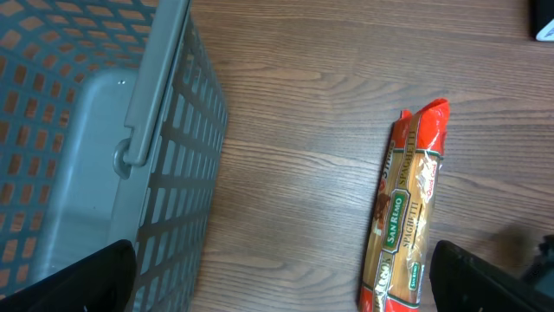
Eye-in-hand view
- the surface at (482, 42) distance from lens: 0.41 metres
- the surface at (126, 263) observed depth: 0.09 metres
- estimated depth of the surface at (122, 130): 0.44 metres
